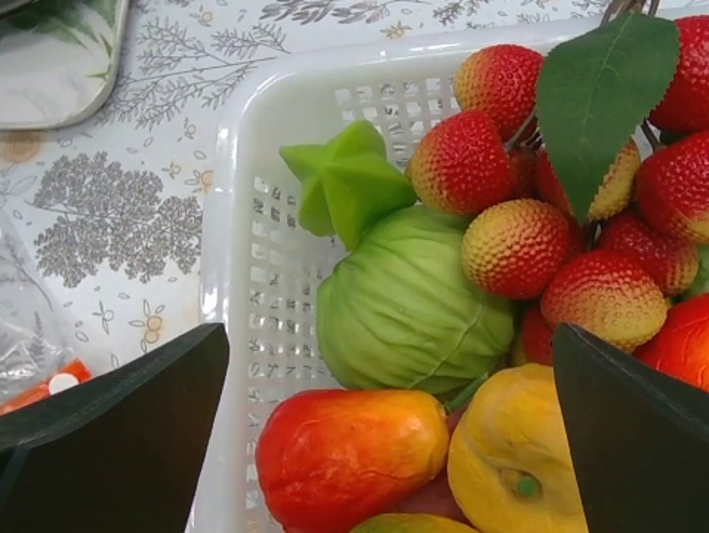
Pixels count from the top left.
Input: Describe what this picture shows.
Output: A gripper's two dark fingers reach over a white basket of artificial-looking fruits and a cabbage, set on a cloth with a plant print.
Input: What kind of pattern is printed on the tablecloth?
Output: Plants and small flowers
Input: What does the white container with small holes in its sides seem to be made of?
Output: Plastic
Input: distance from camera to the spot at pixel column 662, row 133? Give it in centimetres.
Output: Approx. 20.2cm
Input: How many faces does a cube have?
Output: Six
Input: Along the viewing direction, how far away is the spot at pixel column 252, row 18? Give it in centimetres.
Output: Approx. 39.4cm
